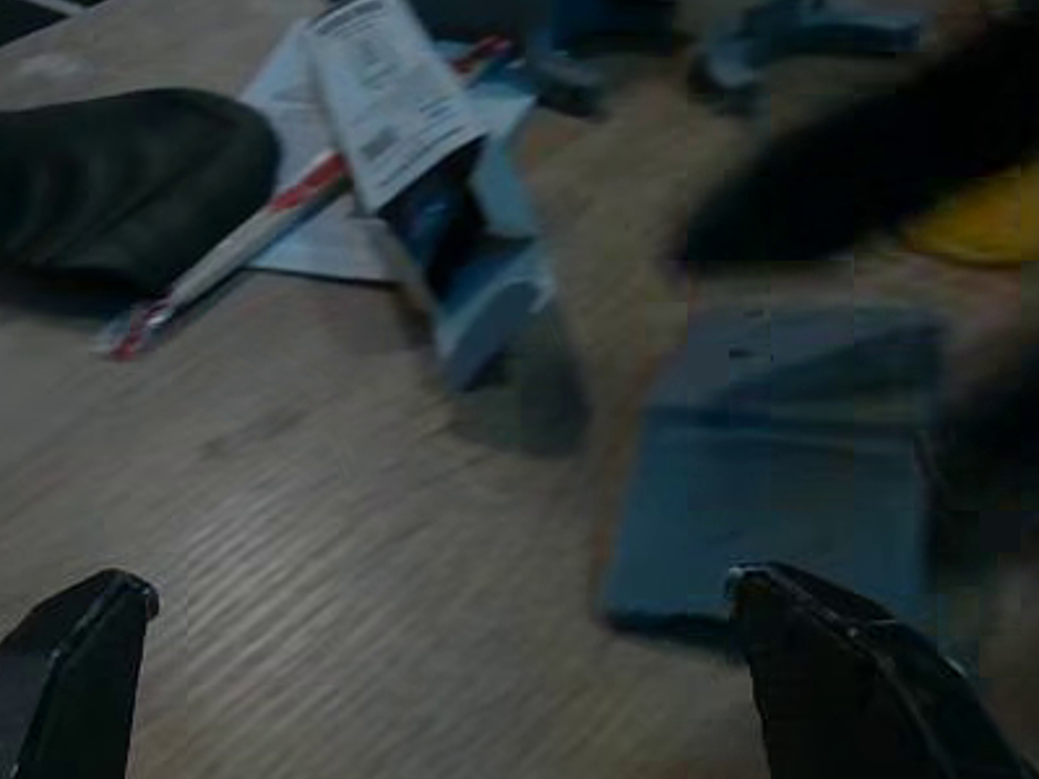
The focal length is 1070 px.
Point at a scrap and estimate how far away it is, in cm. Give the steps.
Position in the image: (777, 454)
Edges: (629, 461), (925, 475)
Size in pixels = √((925 - 629)² + (475 - 461)²) = 296 px
True size ≈ 4.8 cm
Depth = focal length · true size / size in pixels = 1070 · 4.8 / 296 = 17.4 cm
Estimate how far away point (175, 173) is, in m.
0.298
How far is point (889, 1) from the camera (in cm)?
33.9
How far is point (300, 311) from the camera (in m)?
0.256
